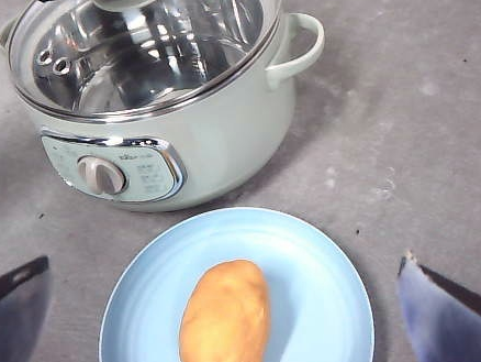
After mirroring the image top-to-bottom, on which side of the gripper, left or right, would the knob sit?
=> left
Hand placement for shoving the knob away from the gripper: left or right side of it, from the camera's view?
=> right
